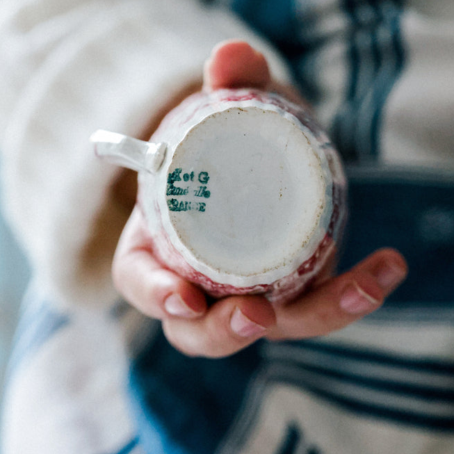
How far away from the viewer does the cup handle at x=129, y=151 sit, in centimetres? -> 39.3
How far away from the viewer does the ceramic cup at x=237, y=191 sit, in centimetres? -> 38.0
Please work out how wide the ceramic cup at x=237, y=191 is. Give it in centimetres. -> 7.4
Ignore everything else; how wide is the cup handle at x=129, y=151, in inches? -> 0.4
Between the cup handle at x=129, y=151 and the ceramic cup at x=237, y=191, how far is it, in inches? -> 1.8
